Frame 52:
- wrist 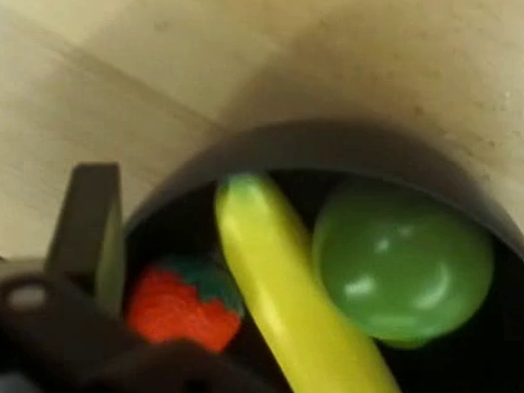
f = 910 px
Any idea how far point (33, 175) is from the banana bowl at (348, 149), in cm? roughly 14.3 cm
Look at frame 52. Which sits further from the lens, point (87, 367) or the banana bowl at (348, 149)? The banana bowl at (348, 149).
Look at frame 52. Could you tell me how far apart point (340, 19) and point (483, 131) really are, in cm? approx 7.1 cm
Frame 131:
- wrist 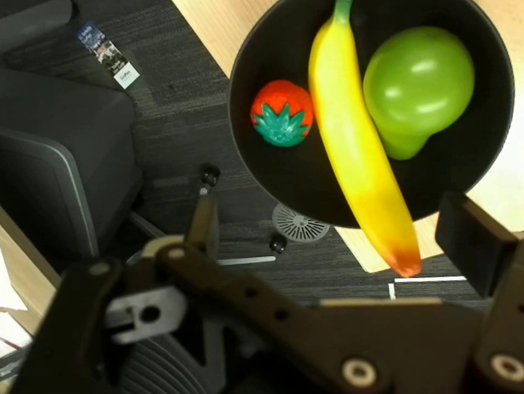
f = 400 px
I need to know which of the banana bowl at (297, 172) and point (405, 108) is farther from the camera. The banana bowl at (297, 172) is further.
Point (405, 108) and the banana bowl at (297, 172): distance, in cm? 10.2 cm
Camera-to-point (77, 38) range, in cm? Point (77, 38) sits about 127.3 cm away.
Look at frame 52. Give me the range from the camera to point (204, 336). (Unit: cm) Estimated at 34.8 cm.
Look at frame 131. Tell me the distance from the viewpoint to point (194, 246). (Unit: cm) The camera is 12.0 cm from point (194, 246).
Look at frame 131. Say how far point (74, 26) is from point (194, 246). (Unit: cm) My estimate is 137.8 cm.
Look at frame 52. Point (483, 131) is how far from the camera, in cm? The depth is 34.4 cm.
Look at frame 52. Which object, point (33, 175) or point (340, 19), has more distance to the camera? Point (33, 175) lies farther out.
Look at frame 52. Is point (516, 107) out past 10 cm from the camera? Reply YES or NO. YES
